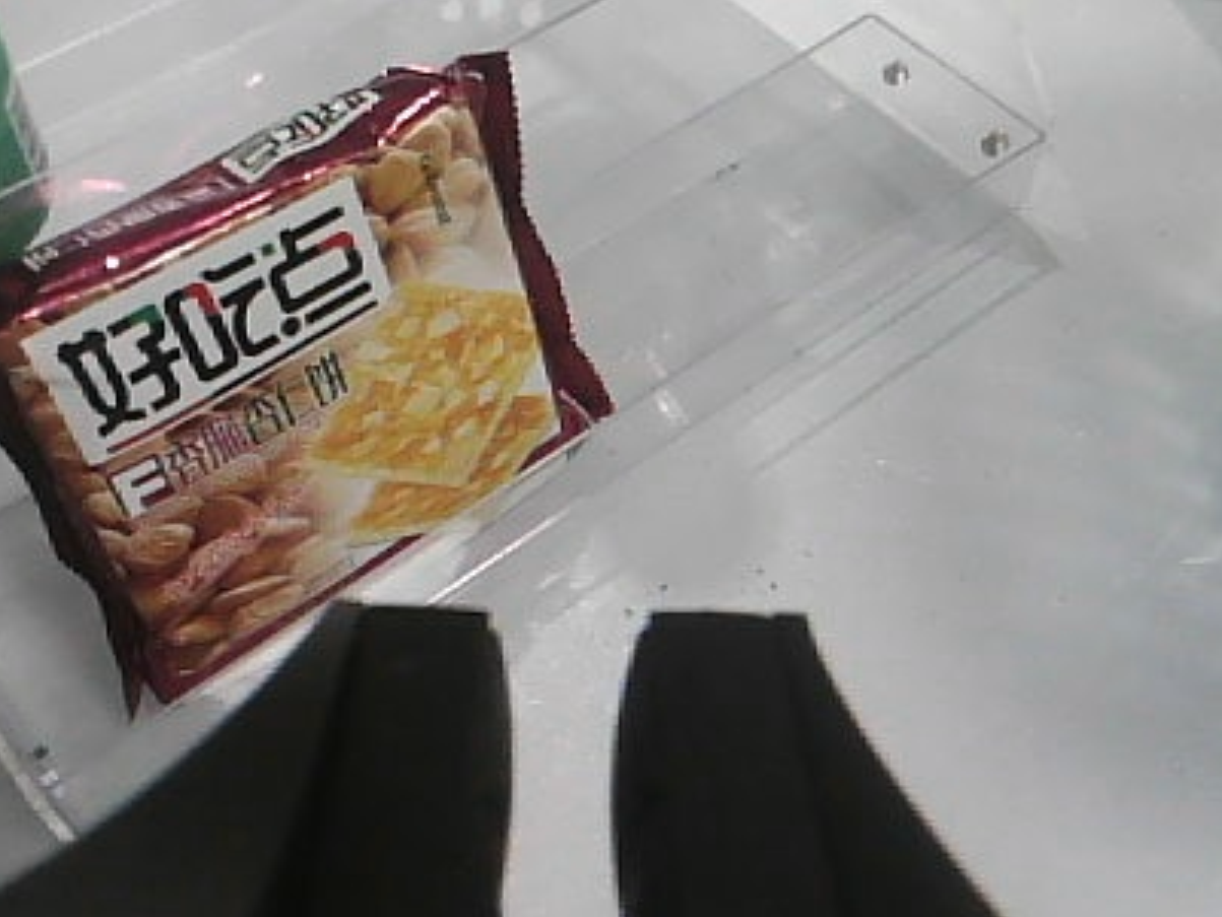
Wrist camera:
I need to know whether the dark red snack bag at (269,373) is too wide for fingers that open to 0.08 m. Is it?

yes

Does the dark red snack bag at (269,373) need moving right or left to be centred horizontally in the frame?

right

